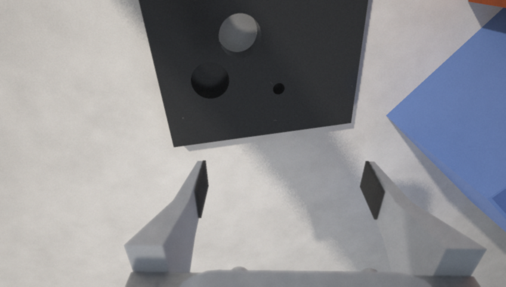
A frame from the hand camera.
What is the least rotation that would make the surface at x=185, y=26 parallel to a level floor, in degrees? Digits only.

0

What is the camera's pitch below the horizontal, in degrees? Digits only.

57

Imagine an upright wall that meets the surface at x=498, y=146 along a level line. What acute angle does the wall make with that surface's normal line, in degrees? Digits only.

90

